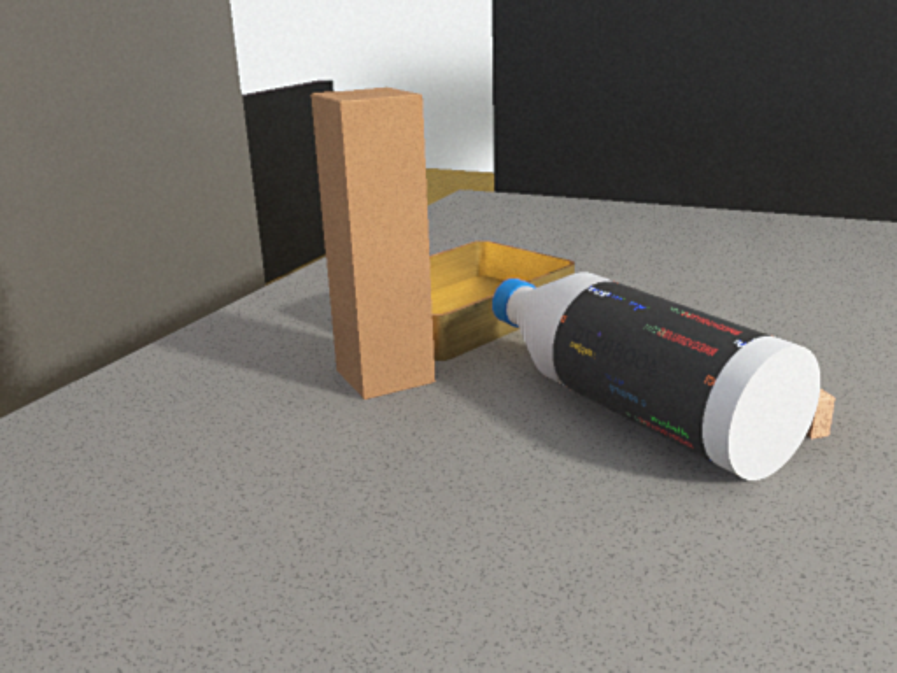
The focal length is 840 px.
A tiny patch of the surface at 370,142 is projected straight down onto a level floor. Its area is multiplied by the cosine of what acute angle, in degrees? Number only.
90
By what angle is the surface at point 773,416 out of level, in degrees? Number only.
90
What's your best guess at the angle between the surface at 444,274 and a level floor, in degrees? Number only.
90
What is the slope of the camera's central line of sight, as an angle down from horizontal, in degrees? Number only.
22
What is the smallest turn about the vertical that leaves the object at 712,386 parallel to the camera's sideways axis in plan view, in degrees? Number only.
56
